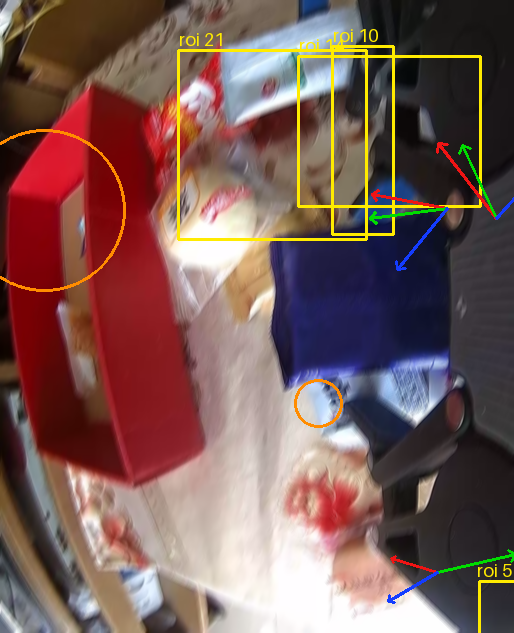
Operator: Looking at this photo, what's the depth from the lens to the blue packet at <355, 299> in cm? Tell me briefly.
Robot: About 13.2 cm from the camera.
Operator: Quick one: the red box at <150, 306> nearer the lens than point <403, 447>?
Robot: Nope
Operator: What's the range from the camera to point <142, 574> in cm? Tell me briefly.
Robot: About 49.9 cm from the camera.
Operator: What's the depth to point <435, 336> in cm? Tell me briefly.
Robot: Approximately 11.9 cm.
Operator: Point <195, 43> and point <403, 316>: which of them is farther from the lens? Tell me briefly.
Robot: Point <195, 43>.
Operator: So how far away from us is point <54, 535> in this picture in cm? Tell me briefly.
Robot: About 33.5 cm from the camera.
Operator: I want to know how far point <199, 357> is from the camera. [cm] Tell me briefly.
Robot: Close to 22.8 cm.
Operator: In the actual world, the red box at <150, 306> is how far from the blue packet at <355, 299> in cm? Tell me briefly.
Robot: approx 13.6 cm
